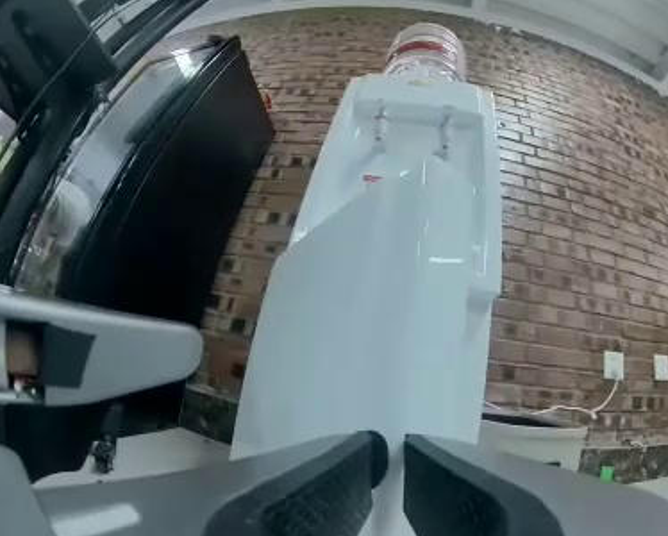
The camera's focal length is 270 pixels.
When the spot at [449, 131] and the spot at [358, 501] are compared by distance to the camera, the closer is the spot at [358, 501].
The distance between the lens and the spot at [329, 179] is 42 centimetres.
Of the spot at [406, 68] and the spot at [299, 218], the one with the larger depth is the spot at [406, 68].
The distance of the spot at [406, 68] from the spot at [540, 183] is about 63 centimetres.
The estimated depth of the spot at [540, 183] from the camera is 79 centimetres.
The distance from the camera to the spot at [325, 195] is 41 centimetres.
